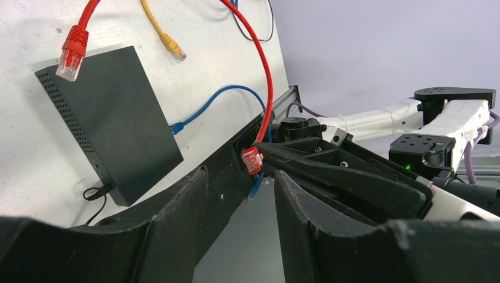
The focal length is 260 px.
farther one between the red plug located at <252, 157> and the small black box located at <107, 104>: The small black box.
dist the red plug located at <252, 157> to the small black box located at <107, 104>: 0.18 metres.
